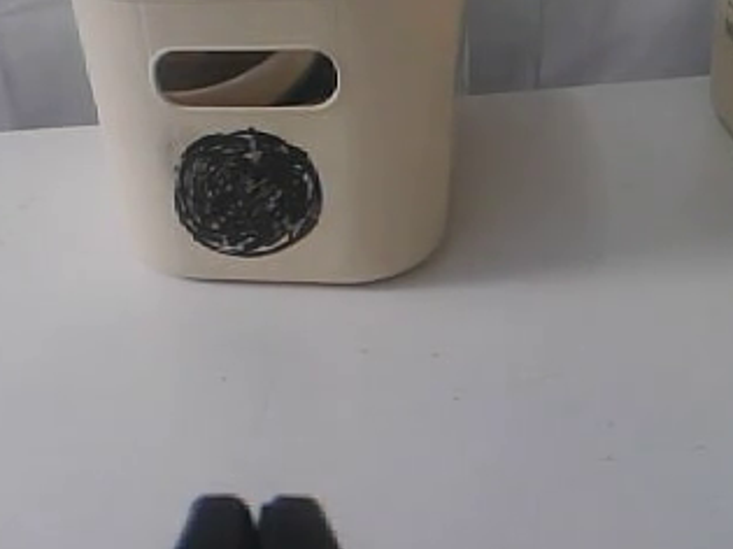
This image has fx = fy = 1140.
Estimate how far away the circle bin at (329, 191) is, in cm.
48.7
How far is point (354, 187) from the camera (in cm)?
49.0
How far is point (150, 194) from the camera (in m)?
0.516
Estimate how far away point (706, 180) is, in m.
0.585
